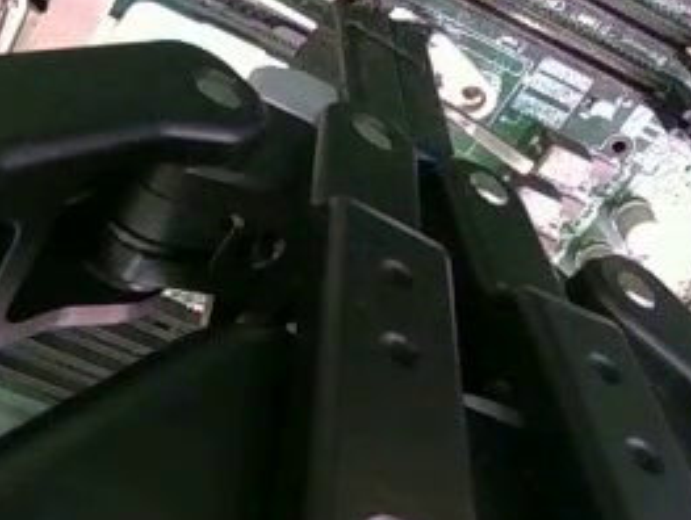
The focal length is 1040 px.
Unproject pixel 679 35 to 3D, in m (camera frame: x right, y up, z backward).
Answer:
(0.061, 0.041, -0.190)

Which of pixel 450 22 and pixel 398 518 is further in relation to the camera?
pixel 450 22

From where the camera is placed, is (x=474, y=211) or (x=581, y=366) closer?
(x=581, y=366)

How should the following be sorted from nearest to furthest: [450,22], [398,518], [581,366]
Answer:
[398,518]
[581,366]
[450,22]

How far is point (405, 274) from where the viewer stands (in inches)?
3.69

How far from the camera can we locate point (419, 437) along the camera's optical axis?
7.7 centimetres

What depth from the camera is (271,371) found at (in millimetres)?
86

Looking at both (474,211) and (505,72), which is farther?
(505,72)

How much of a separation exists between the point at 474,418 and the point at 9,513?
4.4 cm

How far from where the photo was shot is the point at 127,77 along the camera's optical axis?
0.105m

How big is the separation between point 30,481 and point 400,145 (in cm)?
6.6

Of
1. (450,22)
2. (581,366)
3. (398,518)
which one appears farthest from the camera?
(450,22)

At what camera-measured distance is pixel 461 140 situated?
0.206 meters

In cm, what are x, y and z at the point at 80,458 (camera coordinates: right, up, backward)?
(-1.8, -1.3, -7.1)

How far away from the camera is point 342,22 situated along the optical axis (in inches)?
5.82

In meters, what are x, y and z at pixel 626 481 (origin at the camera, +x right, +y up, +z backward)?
(0.021, -0.017, -0.083)

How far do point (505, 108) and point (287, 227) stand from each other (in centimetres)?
10.4

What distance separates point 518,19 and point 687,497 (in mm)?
120

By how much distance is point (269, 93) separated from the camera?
130mm

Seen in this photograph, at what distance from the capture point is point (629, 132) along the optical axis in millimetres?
207

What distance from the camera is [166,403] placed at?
78 mm

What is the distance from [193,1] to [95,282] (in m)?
0.086

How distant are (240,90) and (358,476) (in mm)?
56
